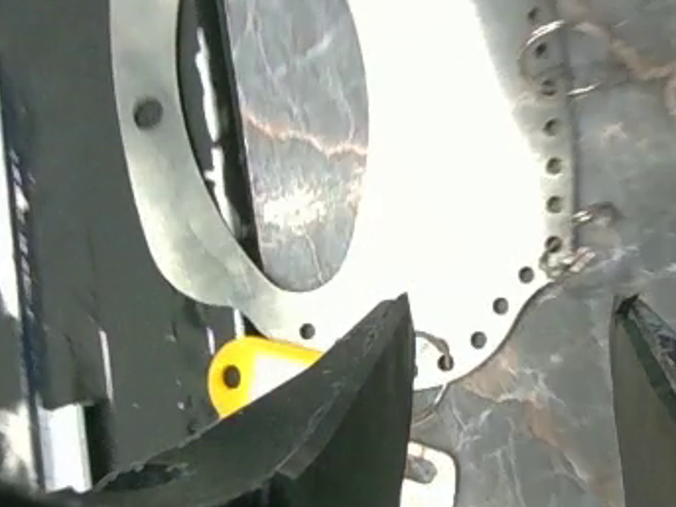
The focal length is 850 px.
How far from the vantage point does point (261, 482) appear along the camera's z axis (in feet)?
0.246

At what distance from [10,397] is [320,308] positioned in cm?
8.7

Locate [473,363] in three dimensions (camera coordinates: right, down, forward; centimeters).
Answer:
(3.3, 2.6, 20.4)

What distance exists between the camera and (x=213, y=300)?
0.754ft

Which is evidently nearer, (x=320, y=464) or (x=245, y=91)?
(x=320, y=464)

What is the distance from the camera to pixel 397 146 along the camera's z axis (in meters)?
0.216

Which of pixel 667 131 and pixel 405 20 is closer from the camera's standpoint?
pixel 667 131

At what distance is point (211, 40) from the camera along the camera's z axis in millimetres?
239

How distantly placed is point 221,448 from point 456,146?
13.7 cm

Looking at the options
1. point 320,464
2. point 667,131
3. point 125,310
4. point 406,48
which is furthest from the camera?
point 125,310

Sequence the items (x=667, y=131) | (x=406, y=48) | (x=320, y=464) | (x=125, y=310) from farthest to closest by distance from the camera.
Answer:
(x=125, y=310) → (x=406, y=48) → (x=667, y=131) → (x=320, y=464)

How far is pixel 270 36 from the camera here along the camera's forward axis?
233mm

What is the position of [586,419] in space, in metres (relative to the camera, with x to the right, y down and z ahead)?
(0.058, 0.039, 0.193)

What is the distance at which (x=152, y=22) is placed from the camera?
0.800 feet

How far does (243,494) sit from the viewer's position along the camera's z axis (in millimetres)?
70

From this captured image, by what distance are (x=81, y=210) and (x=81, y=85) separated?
0.034 m

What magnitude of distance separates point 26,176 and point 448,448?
136mm

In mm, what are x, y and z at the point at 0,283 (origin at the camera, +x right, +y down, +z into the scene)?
(-87, 7, 250)

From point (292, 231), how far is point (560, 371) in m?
0.077

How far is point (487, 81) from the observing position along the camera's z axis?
209 millimetres

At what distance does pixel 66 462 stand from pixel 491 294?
0.119 m

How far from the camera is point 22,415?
244mm

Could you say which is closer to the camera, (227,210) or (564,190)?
(564,190)
